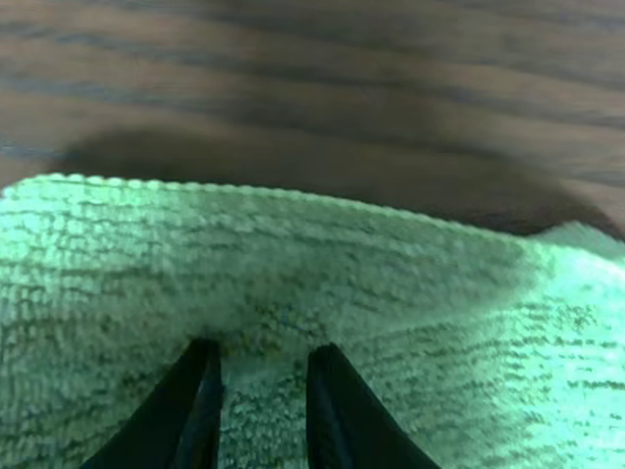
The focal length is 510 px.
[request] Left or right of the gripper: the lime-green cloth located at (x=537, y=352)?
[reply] right
